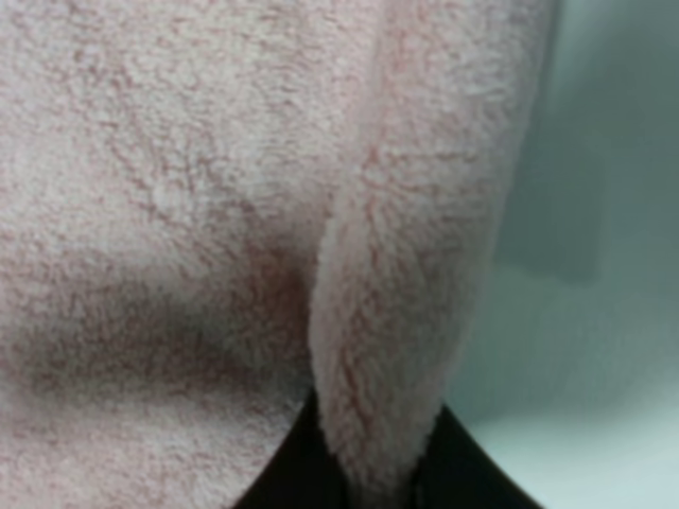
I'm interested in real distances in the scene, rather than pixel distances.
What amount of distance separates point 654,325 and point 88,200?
0.093 m

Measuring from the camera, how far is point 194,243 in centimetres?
10.0

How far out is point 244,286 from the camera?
4.04 inches

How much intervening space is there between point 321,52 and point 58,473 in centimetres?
8.3

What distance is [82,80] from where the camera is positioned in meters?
0.095

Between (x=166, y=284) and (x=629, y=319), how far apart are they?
0.248ft

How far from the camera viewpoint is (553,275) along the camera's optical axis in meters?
0.105

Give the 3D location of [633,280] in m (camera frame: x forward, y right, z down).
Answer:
(0.106, 0.048, 0.005)

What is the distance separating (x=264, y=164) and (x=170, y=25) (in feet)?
0.078

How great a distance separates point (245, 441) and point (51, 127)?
59 mm

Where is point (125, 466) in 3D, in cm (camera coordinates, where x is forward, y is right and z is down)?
(11.1, -3.6, 3.7)

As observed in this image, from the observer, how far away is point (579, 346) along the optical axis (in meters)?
0.109

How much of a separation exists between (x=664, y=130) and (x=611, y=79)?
12 mm

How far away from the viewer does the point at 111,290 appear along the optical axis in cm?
10.2

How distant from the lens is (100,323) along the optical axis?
0.104 metres

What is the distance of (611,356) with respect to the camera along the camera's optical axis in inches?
4.33

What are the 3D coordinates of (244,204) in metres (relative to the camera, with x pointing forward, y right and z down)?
(0.099, -0.014, -0.007)

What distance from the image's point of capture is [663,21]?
92 mm
